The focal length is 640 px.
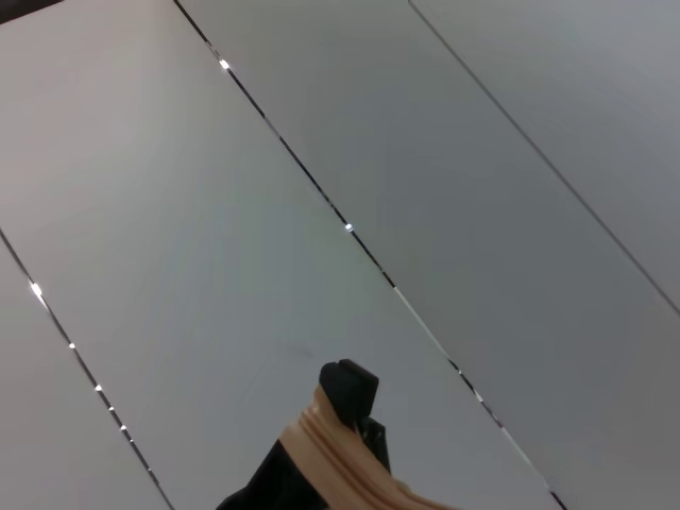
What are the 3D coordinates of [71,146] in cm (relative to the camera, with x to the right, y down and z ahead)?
(-39.7, -15.9, 93.7)

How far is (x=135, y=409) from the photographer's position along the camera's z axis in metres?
0.819

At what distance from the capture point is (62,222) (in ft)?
2.930

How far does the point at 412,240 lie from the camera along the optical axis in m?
0.900

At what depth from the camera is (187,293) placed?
2.896 ft

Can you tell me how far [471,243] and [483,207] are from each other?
0.051m

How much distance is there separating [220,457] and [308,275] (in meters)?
0.269

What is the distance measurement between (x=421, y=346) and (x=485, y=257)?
0.157 m

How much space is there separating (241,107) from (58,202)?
11.77 inches

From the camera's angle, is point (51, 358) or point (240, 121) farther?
point (240, 121)

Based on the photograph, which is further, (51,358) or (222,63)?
(222,63)

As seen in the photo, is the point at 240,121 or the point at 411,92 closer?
the point at 411,92

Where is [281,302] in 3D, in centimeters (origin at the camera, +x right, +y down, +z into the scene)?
(-9.3, 6.4, 89.8)

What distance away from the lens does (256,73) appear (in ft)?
3.256

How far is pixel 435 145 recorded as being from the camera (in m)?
0.873

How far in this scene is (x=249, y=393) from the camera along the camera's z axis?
2.780 ft

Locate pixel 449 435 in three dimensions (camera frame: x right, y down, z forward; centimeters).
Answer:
(13.8, 24.0, 86.8)

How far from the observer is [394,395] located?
0.875m

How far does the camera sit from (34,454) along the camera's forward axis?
783 millimetres

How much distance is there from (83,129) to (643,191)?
773 mm

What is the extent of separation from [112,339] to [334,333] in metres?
0.293
